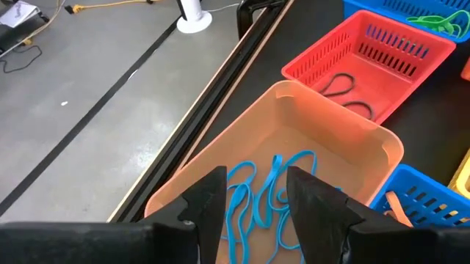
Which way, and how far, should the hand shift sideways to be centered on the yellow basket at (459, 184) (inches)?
6.1 in to the right.

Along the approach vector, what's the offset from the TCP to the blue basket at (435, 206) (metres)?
0.059 m.

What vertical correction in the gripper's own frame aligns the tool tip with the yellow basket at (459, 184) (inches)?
1.5 in down.

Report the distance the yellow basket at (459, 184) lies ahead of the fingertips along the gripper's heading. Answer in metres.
0.055 m.

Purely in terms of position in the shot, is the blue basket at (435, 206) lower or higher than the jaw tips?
Lower.

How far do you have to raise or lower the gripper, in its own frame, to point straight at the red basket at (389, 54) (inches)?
1.9 in up.

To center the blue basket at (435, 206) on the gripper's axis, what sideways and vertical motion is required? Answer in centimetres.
14.5 cm to the right and 6.1 cm down.

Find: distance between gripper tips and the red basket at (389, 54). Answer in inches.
11.5 in.

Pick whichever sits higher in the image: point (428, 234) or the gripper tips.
The gripper tips.

